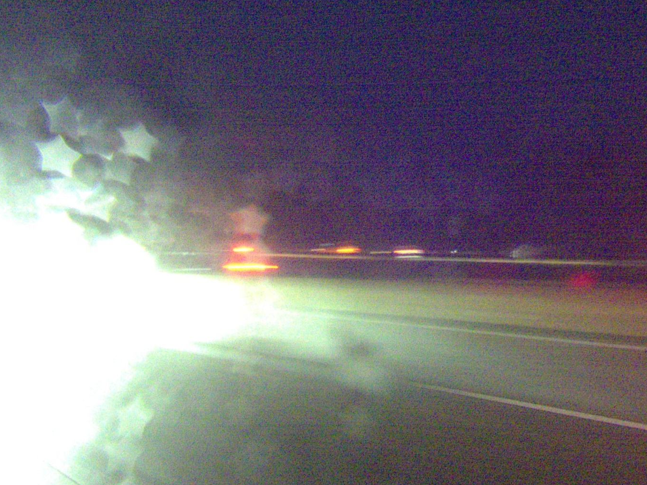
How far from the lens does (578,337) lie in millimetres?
8220

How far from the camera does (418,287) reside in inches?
439

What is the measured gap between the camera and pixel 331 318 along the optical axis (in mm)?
11682

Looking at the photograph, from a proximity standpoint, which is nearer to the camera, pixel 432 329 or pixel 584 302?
pixel 584 302

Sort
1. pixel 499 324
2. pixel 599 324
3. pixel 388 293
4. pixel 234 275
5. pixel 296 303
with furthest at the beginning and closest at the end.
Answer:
pixel 234 275, pixel 296 303, pixel 388 293, pixel 499 324, pixel 599 324

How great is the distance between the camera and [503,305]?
396 inches

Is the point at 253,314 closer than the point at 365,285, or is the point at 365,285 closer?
the point at 365,285

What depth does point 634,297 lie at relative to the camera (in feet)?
28.7

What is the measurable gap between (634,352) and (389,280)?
728 cm

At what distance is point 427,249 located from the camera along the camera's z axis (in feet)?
162

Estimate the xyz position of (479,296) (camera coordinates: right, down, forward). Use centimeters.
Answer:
(326, 110, 1036)

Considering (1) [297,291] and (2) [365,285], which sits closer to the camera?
(2) [365,285]

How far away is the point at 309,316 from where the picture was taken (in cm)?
1190

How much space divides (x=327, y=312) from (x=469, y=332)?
3757mm

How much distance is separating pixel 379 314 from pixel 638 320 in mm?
4922

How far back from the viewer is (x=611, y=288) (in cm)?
902

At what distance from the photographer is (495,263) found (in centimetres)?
1016

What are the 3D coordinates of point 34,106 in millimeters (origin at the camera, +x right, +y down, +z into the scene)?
(-762, -348, 1198)

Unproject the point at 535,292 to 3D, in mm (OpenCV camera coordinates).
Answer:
(4113, 956, 9698)

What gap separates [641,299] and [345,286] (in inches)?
241

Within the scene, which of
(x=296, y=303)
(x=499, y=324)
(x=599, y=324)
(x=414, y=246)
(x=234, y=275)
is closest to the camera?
(x=599, y=324)

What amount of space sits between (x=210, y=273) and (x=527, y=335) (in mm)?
13313

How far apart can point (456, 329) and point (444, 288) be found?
61.7 inches
